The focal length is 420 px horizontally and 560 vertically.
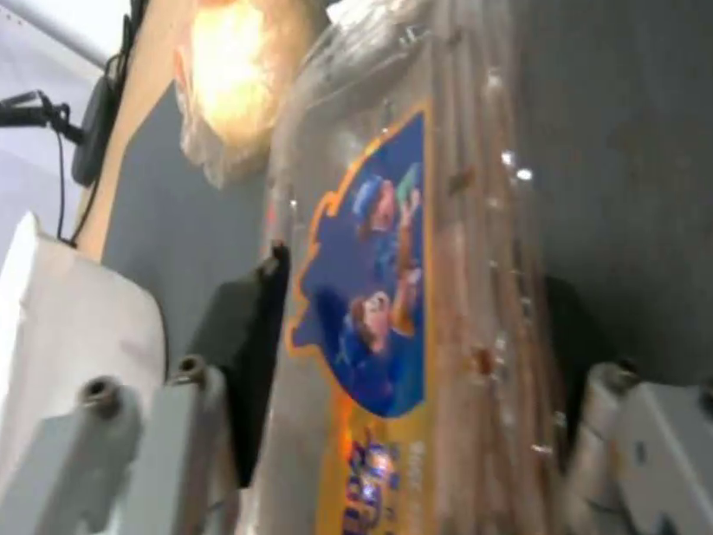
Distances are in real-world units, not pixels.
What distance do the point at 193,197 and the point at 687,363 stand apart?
0.307 meters

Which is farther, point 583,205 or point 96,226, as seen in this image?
point 96,226

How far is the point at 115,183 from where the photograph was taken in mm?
560

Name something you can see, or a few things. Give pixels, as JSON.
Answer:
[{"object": "tray", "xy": [456, 273]}]

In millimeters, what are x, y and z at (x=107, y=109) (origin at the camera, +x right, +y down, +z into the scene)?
(-408, -194, 694)

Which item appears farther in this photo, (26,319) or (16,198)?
(16,198)

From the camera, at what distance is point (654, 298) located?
0.322 feet

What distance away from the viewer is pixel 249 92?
0.213m

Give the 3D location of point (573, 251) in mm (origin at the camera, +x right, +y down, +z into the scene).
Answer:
(58, -3, 113)

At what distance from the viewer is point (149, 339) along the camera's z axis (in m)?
0.295

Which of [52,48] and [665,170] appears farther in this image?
[52,48]

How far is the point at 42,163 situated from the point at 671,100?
1058mm

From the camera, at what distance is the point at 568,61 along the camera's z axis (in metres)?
0.127

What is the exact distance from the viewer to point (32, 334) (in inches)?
9.04

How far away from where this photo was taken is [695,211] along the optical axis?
0.097 m

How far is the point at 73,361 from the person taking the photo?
24.4cm

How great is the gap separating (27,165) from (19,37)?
0.180 m

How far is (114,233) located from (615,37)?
51.0 centimetres
